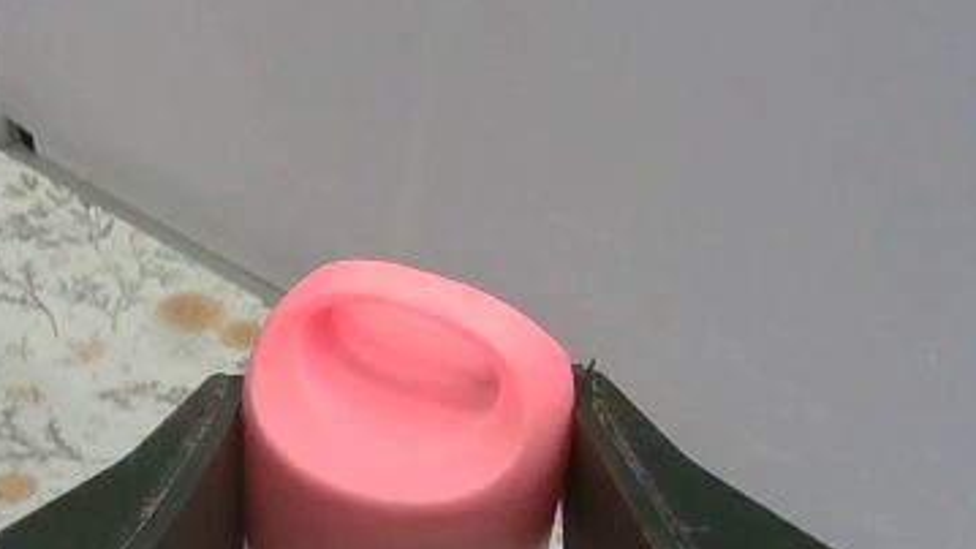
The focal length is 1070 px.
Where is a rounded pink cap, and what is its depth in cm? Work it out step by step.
Position in the image: (409, 400)
Edges: (246, 434), (557, 486)
Span in the image = sqrt((557 - 246)**2 + (486 - 434)**2) = 315 px
True span ~ 3.6 cm
Distance from the camera = focal length * true span / span in the image = 1070 * 3.6 / 315 = 12.2 cm
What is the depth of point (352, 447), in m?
0.120
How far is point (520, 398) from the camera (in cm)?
12.6
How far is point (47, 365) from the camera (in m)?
0.591
